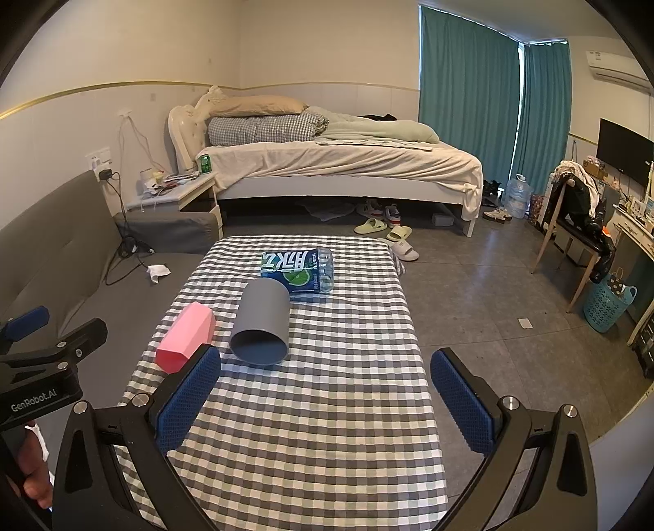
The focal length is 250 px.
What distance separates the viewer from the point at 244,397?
0.868 ft

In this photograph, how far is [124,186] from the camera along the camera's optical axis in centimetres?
100.3

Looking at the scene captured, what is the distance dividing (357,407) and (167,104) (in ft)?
6.516

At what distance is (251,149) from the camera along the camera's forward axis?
146.8 cm

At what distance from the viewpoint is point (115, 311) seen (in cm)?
63.1

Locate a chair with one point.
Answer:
(572, 229)

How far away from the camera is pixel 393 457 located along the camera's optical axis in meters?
0.204

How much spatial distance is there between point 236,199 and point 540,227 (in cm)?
303.1

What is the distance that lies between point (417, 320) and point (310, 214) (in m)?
1.229

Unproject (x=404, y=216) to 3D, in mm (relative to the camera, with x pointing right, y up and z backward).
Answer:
(612, 465, -1901)

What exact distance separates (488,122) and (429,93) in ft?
3.043

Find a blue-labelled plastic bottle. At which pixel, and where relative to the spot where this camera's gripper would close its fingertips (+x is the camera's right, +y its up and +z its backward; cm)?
(299, 272), offset (-4.3, 4.1, -24.8)

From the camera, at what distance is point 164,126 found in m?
1.233

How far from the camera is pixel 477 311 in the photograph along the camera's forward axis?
109.0 centimetres

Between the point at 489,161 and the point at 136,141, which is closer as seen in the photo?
the point at 136,141

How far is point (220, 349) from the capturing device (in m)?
0.320

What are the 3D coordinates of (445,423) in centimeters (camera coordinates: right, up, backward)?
(39.8, -49.7, -67.0)

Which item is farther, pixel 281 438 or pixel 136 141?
pixel 136 141
